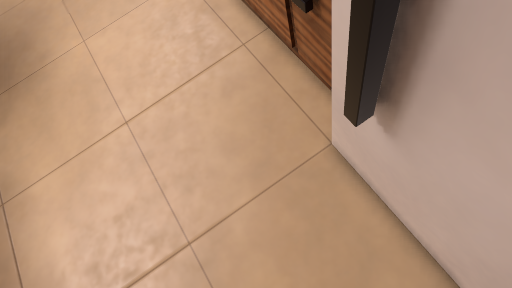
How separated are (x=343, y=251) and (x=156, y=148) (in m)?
0.593

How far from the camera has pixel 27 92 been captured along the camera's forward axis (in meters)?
1.192

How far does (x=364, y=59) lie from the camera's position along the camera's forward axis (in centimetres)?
35.5

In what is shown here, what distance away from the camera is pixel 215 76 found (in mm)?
1043

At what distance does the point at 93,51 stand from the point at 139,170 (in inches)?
21.67

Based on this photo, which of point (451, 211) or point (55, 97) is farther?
point (55, 97)

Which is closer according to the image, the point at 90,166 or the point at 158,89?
the point at 90,166

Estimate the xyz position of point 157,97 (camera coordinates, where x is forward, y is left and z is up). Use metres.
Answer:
(1.057, 0.317, 0.150)

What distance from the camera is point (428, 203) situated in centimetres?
56.7

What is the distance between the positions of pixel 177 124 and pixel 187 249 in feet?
1.219

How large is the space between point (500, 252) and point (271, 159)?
0.534 m

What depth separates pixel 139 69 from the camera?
112.3cm

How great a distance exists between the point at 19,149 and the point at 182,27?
682mm

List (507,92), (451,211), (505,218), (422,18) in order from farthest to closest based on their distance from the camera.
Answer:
(451,211) → (505,218) → (422,18) → (507,92)

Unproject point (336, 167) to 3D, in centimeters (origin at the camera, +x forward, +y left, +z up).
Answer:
(84.1, -20.6, -6.0)

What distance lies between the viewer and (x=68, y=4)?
135.6 centimetres

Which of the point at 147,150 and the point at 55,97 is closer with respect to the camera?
the point at 147,150

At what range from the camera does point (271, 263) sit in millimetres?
778

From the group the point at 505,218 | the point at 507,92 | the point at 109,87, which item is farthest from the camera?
the point at 109,87

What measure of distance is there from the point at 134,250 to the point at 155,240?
0.201 ft

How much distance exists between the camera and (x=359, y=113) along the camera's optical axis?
0.462 m

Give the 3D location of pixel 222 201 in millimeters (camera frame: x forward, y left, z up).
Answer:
(867, 88, -152)

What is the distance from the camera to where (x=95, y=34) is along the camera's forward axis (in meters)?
1.245
